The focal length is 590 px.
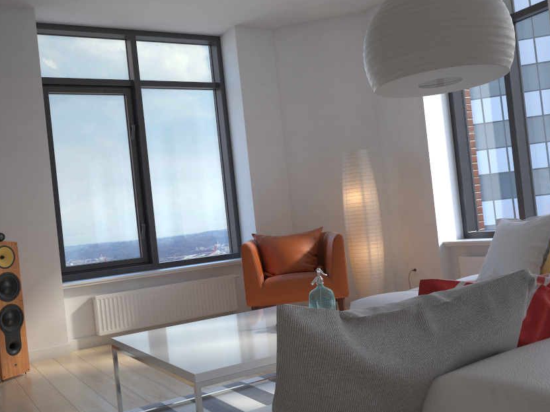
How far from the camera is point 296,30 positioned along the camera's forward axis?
6223 millimetres

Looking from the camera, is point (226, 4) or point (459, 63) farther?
point (226, 4)

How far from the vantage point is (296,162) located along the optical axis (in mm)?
6225

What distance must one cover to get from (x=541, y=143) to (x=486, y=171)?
24.0 inches

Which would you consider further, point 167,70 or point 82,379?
point 167,70

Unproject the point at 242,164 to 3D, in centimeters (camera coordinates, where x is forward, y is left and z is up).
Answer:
(612, 34, 43)

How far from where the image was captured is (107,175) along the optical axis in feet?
18.7

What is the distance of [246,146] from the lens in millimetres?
6025

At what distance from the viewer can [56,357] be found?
16.0 feet

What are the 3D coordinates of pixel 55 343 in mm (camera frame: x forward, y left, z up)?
(4907, 1858, -1168)

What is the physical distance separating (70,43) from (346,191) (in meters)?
3.01

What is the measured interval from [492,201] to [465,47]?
3.59 metres

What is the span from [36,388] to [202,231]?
2.63 meters

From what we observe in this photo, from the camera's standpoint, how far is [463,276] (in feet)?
17.3

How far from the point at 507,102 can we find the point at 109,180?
3.73m

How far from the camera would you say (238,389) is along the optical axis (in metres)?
3.36

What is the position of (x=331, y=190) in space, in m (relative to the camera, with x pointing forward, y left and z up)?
(6.14, -0.59, 0.16)

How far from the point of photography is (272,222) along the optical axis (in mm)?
6110

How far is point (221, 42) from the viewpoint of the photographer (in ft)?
20.7

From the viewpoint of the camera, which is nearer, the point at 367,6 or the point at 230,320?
the point at 230,320

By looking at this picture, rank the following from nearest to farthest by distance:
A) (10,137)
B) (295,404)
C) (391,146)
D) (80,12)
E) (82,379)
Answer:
1. (295,404)
2. (82,379)
3. (10,137)
4. (80,12)
5. (391,146)

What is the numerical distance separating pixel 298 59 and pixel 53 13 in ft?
8.03

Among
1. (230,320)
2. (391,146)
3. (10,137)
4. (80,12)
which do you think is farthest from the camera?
(391,146)
